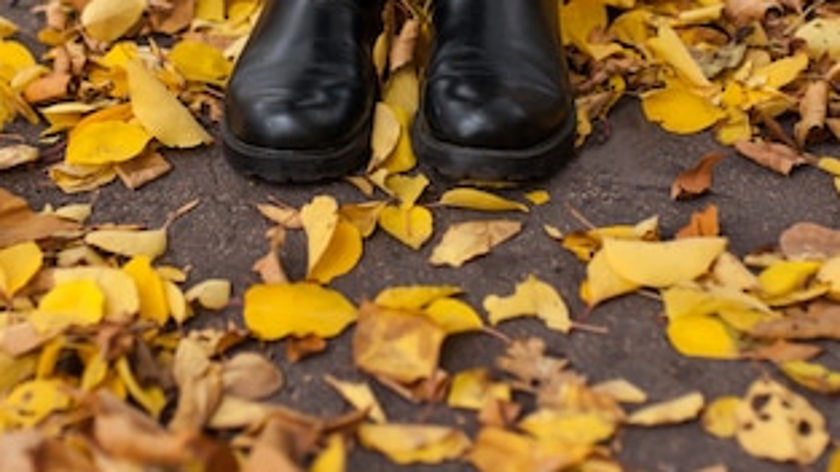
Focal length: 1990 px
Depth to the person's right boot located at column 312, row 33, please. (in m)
~1.28 m
